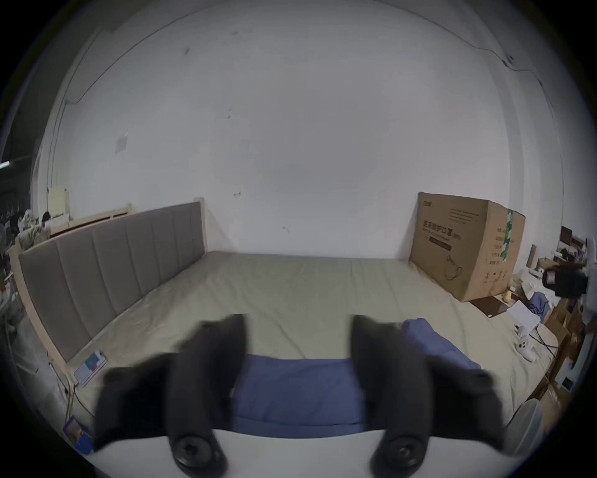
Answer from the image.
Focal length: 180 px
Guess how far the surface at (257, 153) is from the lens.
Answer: 1030mm or so.
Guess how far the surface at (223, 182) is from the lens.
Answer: 1085mm or so.
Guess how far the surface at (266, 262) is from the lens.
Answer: 1030mm or so.
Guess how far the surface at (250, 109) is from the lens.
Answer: 941mm or so.
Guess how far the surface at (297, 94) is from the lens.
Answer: 903mm or so.
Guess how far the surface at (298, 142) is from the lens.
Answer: 1002mm or so.
